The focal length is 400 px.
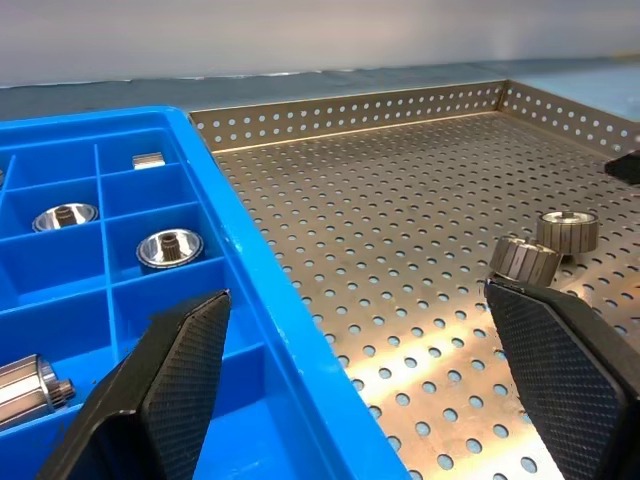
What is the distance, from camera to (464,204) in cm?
32.8

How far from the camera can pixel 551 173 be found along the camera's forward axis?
0.387m

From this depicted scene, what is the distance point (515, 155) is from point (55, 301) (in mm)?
424

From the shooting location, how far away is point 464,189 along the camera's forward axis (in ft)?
1.147

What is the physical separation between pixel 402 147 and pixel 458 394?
294 mm

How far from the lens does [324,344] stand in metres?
0.127

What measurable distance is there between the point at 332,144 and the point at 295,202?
0.125m

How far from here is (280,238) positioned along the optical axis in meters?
0.275

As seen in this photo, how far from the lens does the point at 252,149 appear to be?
39.5 centimetres

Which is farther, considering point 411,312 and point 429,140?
point 429,140

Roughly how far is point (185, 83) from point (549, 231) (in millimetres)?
490

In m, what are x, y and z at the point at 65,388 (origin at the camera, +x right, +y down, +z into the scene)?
(-0.098, 0.056, 0.151)

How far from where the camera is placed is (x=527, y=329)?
85 millimetres

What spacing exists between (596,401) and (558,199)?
0.331 metres

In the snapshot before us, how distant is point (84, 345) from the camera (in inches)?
7.08

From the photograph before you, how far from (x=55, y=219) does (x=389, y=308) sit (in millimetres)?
200

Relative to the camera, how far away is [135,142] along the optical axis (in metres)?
0.296

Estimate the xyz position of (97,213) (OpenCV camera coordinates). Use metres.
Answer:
(-0.134, -0.017, 0.236)

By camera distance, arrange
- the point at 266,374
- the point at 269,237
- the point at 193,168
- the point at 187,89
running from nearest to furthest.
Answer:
1. the point at 266,374
2. the point at 193,168
3. the point at 269,237
4. the point at 187,89

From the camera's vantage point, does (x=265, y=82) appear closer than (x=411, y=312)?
No

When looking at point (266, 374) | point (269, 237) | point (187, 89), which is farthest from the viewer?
point (187, 89)

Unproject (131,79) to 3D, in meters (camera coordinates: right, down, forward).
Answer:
(-0.261, -0.226, 0.541)
